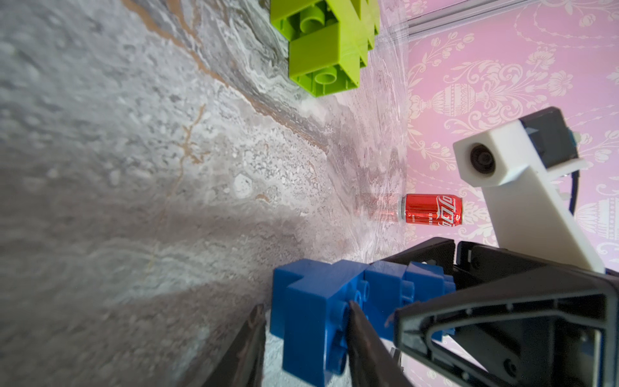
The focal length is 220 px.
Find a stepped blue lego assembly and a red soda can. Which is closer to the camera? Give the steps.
Stepped blue lego assembly: pixel (314, 288), depth ≈ 9.1 cm
Red soda can: pixel (437, 210), depth ≈ 46.2 cm
Compare the depths: 9.1 < 46.2
Closer to the camera: stepped blue lego assembly
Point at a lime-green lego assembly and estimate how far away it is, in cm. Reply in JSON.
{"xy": [329, 30], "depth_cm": 11.0}
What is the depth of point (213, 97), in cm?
8.3
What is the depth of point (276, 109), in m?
0.12
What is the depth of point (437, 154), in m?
0.61
